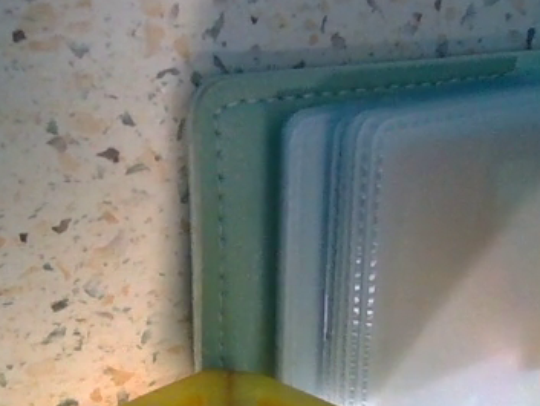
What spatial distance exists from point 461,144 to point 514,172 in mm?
14

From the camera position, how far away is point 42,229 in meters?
0.074

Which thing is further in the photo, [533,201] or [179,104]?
[533,201]

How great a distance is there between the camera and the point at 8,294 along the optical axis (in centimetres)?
7.5

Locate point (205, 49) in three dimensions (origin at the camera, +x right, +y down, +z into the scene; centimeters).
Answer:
(-0.9, -2.0, 7.8)

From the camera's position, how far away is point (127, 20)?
7.2 centimetres

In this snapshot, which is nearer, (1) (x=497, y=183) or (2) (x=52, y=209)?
(2) (x=52, y=209)

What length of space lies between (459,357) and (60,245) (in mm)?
72

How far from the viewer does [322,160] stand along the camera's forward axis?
85mm

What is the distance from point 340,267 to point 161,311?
2.7 centimetres

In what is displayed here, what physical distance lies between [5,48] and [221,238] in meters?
0.038

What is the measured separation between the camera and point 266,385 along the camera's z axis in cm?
8.5

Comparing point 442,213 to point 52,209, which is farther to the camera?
point 442,213

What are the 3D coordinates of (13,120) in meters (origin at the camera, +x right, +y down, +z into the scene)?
(-0.031, -0.010, 0.068)

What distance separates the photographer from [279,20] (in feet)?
0.268

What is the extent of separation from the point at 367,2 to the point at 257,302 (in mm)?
47

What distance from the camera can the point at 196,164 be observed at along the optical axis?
8.0 centimetres

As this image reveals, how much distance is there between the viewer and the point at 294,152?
0.270 ft

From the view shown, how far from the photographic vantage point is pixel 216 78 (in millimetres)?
79

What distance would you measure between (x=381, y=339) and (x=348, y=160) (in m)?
0.032

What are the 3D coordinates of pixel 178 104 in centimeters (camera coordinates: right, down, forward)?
(-1.2, -1.3, 7.8)
